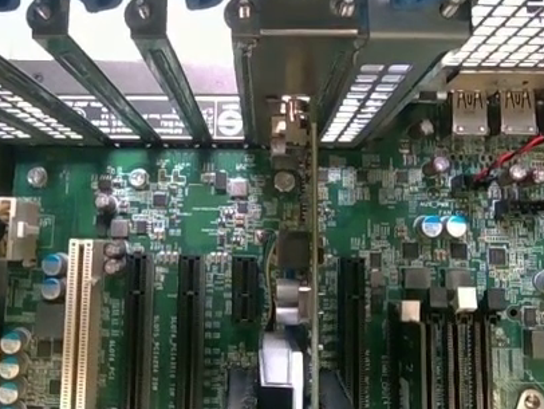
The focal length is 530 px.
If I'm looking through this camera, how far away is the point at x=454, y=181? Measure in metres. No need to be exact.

0.21 metres.

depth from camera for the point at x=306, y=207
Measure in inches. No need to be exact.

8 inches.

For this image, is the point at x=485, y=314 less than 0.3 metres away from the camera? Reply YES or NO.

YES.

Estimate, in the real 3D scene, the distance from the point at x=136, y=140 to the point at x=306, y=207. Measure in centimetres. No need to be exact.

7 centimetres.

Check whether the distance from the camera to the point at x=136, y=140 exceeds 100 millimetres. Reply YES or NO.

YES.

